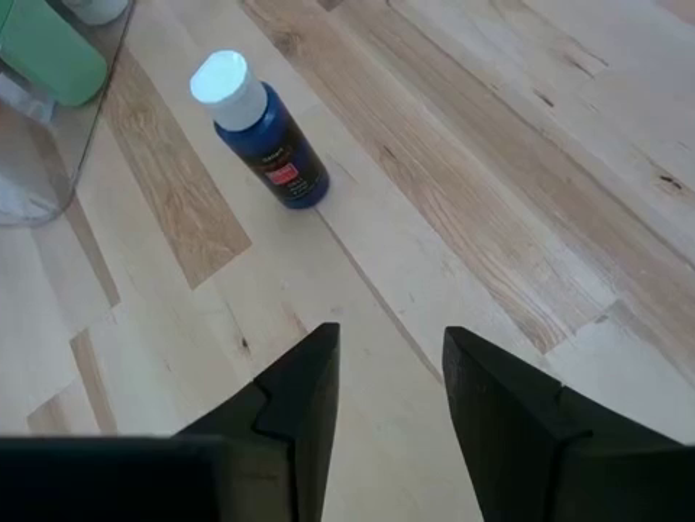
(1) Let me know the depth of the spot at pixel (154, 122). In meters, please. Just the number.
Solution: 0.342
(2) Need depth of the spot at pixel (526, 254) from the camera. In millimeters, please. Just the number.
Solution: 235
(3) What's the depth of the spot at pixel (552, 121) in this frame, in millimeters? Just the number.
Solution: 254
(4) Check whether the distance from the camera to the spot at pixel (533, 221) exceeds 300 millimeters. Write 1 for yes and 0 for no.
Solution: 0
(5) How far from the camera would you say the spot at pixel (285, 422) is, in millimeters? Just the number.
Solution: 63
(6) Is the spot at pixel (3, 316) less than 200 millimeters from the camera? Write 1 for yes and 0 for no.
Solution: 0
